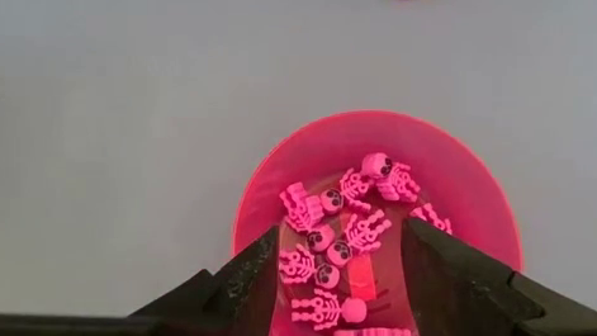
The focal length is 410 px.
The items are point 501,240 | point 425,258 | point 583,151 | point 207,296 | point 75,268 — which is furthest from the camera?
point 583,151

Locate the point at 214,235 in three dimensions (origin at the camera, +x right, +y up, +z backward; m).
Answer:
(-0.044, -0.035, -0.213)

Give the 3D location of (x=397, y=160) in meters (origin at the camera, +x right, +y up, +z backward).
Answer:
(0.049, 0.004, -0.206)

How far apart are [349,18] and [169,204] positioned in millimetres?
154

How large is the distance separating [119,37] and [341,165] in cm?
15.4

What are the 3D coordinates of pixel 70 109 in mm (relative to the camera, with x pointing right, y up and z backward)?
(-129, 33, -229)

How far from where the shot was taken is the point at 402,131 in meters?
0.190

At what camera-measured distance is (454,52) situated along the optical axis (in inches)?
9.79

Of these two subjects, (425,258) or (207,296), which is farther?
(425,258)

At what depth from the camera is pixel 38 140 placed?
223mm

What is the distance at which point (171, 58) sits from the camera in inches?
9.47

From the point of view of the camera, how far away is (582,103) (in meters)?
0.243

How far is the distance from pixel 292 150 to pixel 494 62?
14.7 centimetres

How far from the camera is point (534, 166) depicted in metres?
0.230

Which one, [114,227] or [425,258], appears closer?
[425,258]

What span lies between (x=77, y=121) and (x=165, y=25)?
0.250 feet

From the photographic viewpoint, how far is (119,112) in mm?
230

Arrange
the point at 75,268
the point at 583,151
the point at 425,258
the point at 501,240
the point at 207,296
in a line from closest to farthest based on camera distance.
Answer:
the point at 207,296 → the point at 425,258 → the point at 501,240 → the point at 75,268 → the point at 583,151

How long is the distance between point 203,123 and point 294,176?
6.4 centimetres

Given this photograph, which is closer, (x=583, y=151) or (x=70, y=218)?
(x=70, y=218)

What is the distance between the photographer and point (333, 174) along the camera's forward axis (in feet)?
0.704

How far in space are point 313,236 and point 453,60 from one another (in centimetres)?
13.9

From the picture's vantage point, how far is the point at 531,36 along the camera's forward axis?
10.02 inches
